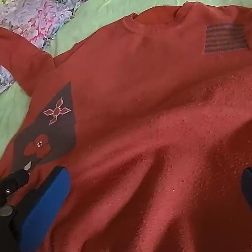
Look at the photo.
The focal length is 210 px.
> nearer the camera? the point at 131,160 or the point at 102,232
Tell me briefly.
That would be the point at 102,232.
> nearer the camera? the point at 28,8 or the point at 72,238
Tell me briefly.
That would be the point at 72,238.
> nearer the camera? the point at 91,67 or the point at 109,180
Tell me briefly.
That would be the point at 109,180.
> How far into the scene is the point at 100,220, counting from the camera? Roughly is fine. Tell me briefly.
The depth is 7 inches.
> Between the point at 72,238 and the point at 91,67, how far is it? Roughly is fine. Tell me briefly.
That's roughly 11 inches.
